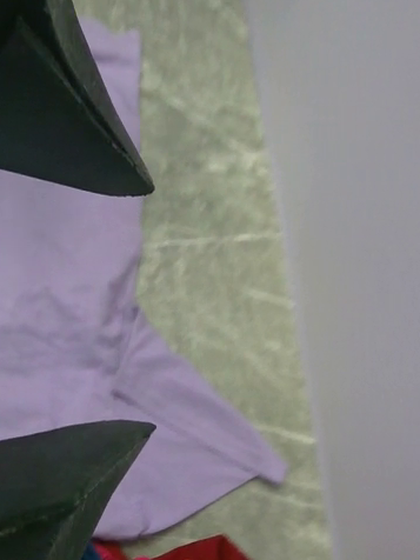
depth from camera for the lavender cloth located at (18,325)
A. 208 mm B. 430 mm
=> B
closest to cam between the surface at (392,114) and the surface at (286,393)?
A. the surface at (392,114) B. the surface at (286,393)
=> A
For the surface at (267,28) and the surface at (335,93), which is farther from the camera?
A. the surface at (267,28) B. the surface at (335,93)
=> A
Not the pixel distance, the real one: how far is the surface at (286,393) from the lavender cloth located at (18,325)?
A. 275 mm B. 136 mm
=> A
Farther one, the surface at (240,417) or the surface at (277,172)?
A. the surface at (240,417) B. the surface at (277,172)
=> B
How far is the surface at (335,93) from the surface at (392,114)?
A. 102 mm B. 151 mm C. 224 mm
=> A
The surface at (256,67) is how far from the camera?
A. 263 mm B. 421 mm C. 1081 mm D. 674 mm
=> D
